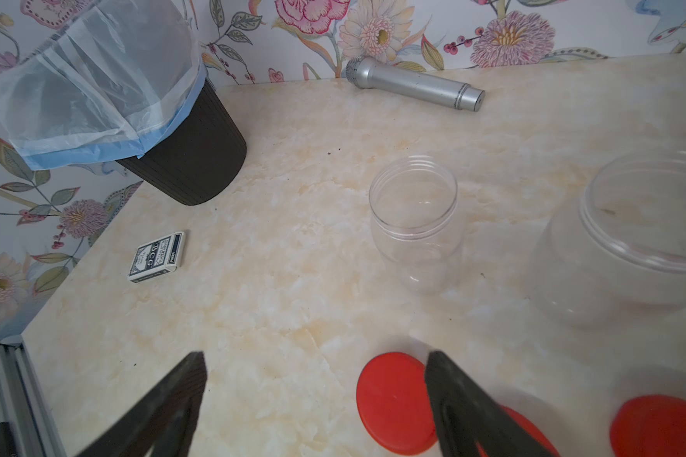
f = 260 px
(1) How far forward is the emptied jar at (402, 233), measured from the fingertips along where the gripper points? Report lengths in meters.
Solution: Estimated 0.097 m.
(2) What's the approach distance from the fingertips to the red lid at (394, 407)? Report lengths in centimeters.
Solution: 6.3 cm in the pointing direction.
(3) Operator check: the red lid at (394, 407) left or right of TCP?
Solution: Confirmed: right.
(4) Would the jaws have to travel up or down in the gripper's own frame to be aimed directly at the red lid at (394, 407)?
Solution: Shift down.
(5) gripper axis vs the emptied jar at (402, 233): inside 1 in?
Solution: No.
